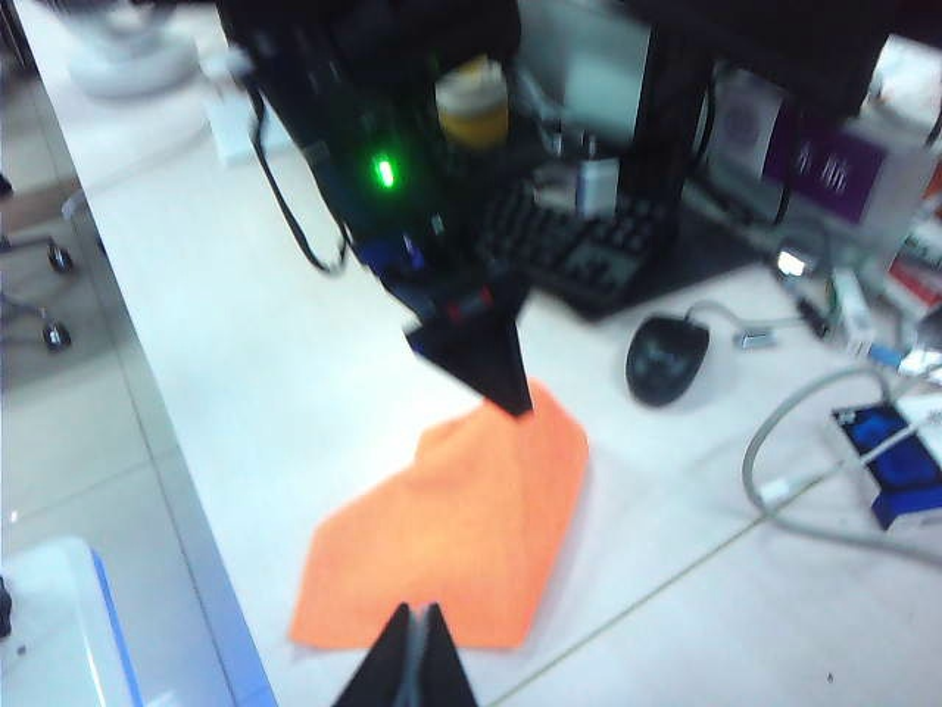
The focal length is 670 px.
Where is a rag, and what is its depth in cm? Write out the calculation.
Position in the image: (458, 532)
Opposite edges: (362, 493), (555, 562)
Apparent span = sqrt((555 - 362)^2 + (562 - 493)^2) = 205 px
True span: about 15.0 cm
Depth = focal length * true span / apparent span = 670 * 15.0 / 205 = 49.0 cm
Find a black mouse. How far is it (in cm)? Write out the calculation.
Position in the image: (666, 358)
Opposite edges: (630, 343), (695, 375)
Apparent span = sqrt((695 - 630)^2 + (375 - 343)^2) = 72 px
True span: about 6.0 cm
Depth = focal length * true span / apparent span = 670 * 6.0 / 72 = 55.8 cm
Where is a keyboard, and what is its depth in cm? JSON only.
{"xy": [589, 243], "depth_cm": 65.8}
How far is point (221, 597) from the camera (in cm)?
129.9
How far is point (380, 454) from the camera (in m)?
0.550
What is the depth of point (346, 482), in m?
0.532
